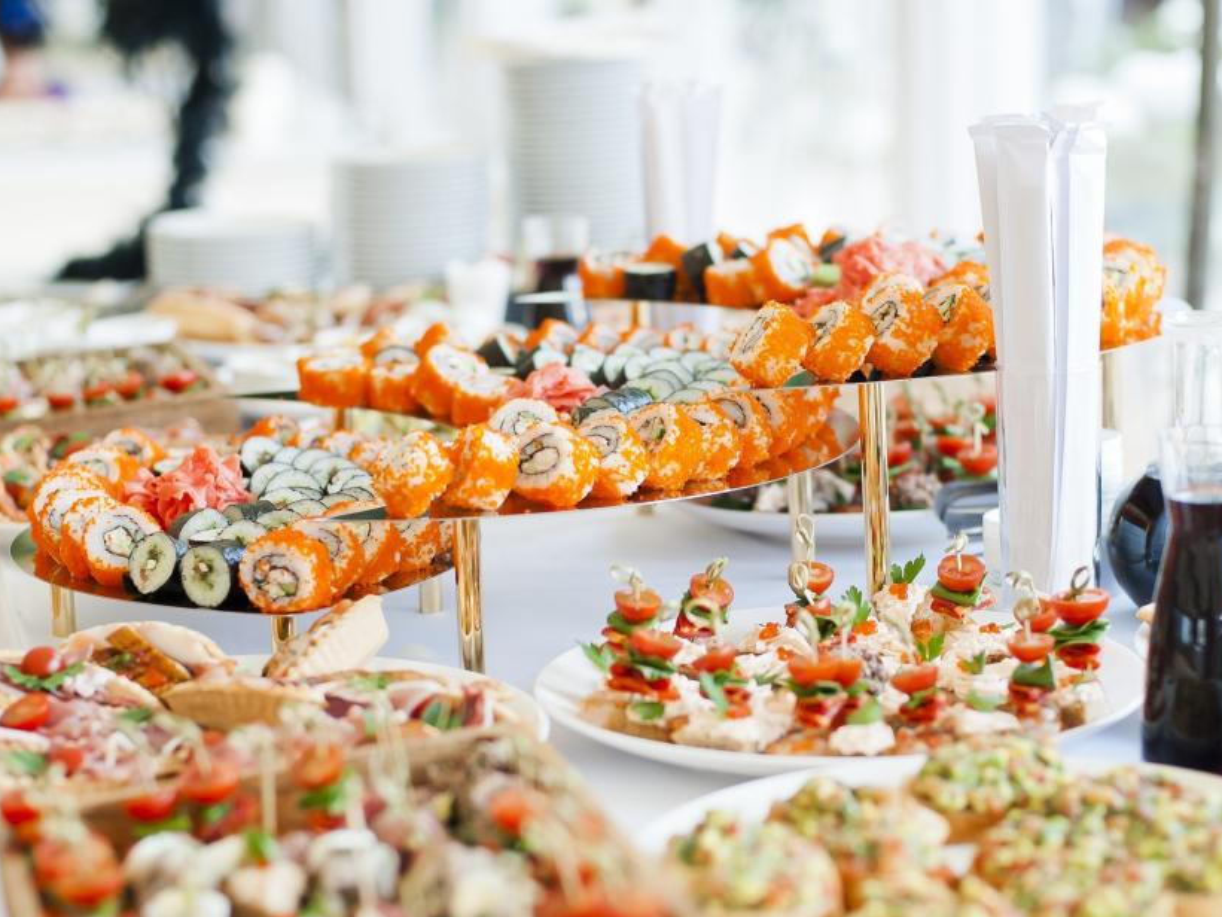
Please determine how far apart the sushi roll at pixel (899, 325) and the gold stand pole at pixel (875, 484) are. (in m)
0.094 meters.
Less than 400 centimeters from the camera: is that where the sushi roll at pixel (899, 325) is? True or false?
True.
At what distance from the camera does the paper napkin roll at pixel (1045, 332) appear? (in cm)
148.5 centimeters.
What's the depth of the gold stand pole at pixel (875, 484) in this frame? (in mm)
1601 millimeters.
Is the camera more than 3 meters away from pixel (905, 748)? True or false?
False.
